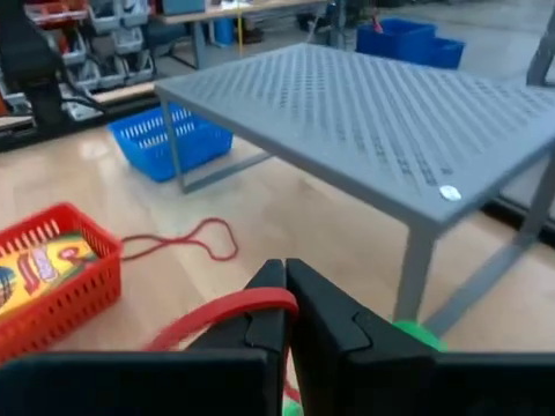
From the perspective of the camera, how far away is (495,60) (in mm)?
3314

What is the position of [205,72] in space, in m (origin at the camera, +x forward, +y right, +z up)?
(0.409, -0.081, 0.150)

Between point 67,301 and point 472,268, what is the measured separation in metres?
0.345

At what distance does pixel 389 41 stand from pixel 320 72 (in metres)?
2.971

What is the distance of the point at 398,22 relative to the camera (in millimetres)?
3179

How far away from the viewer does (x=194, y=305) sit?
31.8 cm

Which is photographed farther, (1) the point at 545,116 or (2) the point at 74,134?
(2) the point at 74,134

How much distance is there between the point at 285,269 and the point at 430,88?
297 mm

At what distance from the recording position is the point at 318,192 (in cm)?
45.6

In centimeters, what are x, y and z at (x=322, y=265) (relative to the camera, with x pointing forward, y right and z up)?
(35.7, 4.1, -5.4)

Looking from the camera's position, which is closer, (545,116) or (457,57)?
(545,116)

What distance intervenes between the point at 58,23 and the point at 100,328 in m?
2.153

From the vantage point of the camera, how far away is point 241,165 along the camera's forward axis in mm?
509

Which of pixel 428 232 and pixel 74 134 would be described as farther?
pixel 74 134

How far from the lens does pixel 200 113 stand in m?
0.336

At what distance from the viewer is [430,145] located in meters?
0.251

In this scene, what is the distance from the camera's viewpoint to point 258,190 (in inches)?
18.28
